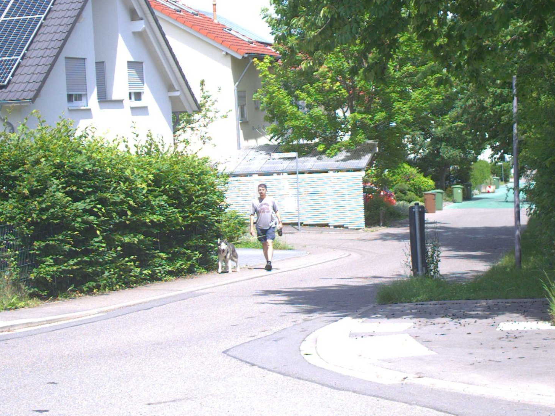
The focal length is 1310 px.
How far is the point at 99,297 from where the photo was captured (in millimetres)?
19285

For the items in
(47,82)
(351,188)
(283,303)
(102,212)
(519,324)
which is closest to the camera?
(519,324)

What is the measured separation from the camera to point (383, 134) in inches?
1909

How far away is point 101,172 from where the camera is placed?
65.9 ft

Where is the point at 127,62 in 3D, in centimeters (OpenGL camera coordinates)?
(-390, 377, -3394)

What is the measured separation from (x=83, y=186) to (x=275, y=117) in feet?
120

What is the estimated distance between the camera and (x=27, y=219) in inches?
709

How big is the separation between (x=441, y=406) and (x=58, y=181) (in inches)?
441

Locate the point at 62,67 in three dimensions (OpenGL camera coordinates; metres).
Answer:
(-4.60, 2.99, -27.85)

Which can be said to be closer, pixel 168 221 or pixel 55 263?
pixel 55 263

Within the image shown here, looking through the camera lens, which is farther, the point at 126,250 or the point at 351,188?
the point at 351,188

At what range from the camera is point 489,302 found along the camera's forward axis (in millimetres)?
15660

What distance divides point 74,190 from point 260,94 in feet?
113

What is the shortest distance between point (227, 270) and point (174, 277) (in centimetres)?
342

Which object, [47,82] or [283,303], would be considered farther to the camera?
[47,82]

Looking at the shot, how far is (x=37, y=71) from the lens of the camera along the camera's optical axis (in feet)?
91.5

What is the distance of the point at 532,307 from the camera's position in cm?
1516

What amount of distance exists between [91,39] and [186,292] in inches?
495

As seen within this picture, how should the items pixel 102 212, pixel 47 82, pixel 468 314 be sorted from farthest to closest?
pixel 47 82, pixel 102 212, pixel 468 314

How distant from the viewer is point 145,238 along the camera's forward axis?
21.4 meters

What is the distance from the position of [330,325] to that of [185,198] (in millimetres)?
10770

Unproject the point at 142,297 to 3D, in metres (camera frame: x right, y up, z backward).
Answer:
(-1.99, -1.31, -19.17)

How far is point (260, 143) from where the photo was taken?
53.1 metres
